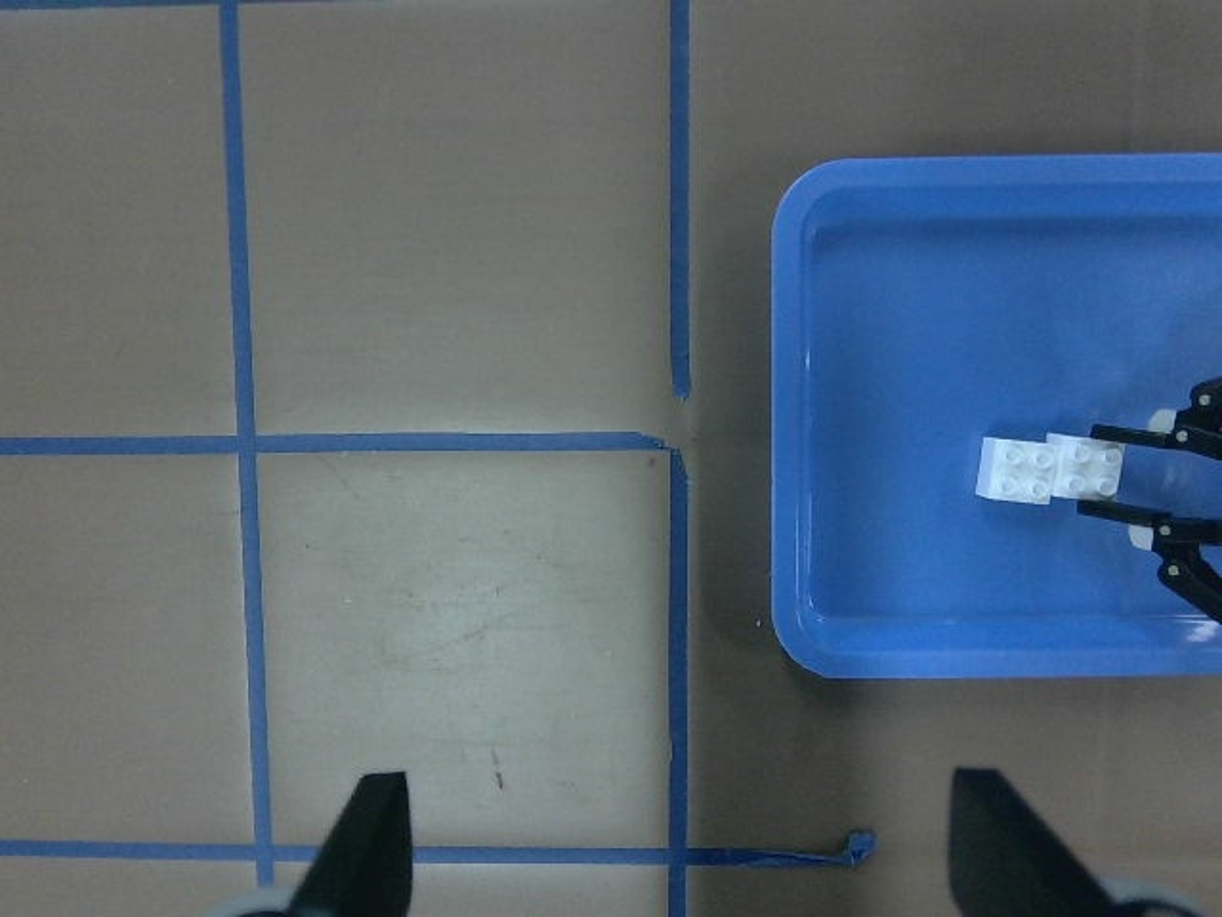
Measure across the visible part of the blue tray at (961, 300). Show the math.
True span ≈ 26.3 cm
Opposite edges: (996, 159), (996, 675)
Span in pixels = 675 - 159 = 516 px
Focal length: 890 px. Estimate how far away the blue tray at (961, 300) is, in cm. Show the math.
Distance from the camera = focal length × true span / span in pixels = 890 × 26.3 / 516 = 45.4 cm
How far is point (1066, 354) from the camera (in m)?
0.48
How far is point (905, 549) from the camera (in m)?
0.49
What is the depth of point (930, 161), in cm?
44.0
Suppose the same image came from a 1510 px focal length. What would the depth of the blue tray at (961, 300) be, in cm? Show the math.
Distance from the camera = focal length × true span / span in pixels = 1510 × 26.3 / 516 = 77.0 cm
